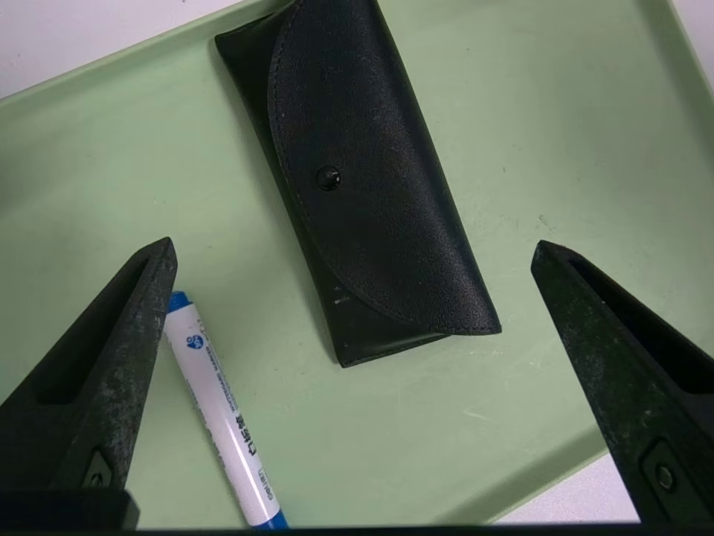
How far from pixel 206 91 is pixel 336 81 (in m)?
0.069

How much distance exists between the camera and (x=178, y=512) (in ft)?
0.690

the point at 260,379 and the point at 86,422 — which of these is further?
the point at 260,379

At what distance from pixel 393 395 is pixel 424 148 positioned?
11.5 cm

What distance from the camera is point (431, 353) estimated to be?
0.237 metres

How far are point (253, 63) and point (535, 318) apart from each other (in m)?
0.182

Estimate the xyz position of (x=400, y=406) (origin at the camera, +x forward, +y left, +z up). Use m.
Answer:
(0.233, -0.021, -0.066)

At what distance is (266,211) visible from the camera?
0.740 ft

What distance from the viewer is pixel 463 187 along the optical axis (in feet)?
0.805

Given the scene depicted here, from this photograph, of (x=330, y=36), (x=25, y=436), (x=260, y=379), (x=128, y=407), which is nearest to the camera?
(x=25, y=436)

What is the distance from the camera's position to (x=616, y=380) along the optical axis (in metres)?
0.091

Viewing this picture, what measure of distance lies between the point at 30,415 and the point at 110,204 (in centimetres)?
16.5

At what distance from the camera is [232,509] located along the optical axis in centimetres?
21.5

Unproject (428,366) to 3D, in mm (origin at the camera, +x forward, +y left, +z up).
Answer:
(237, -34, -48)

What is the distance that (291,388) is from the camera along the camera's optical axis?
223mm

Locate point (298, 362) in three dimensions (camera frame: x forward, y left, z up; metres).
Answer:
(0.224, 0.028, -0.045)

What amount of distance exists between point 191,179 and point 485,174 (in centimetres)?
14.5

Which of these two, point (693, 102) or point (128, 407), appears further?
point (693, 102)

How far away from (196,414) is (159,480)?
3.4 cm

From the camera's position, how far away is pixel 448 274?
20.1cm

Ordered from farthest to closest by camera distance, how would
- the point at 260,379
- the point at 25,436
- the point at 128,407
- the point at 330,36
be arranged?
the point at 260,379
the point at 330,36
the point at 128,407
the point at 25,436

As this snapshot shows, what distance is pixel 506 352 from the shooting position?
0.803ft
